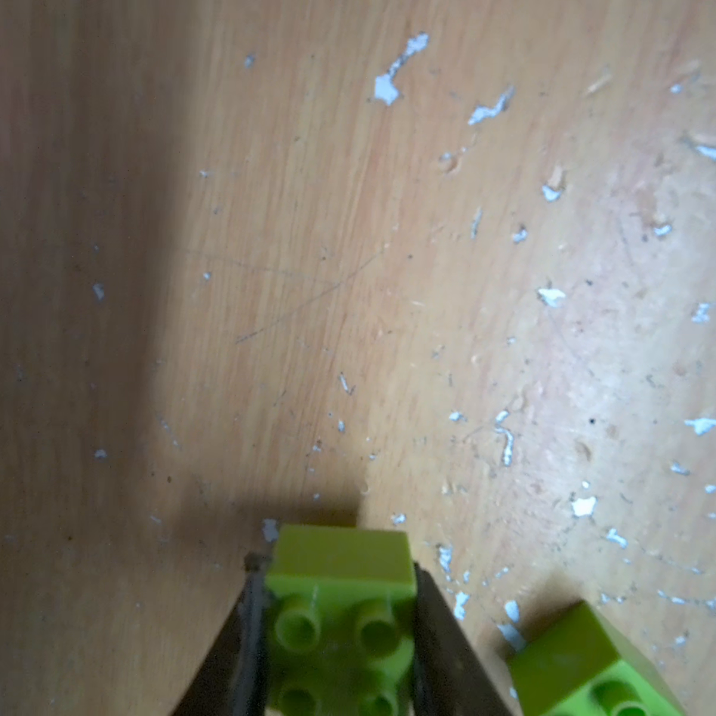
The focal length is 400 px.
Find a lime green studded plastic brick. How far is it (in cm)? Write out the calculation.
Position in the image: (340, 575)
Edges: (267, 620), (412, 620)
Span in the image = 412 − 267 = 145 px
Actual span ≈ 2.8 cm
Depth = focal length × actual span / span in the image = 400 × 2.8 / 145 = 7.7 cm
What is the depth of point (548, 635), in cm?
11.7
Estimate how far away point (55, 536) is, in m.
0.13
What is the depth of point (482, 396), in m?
0.11
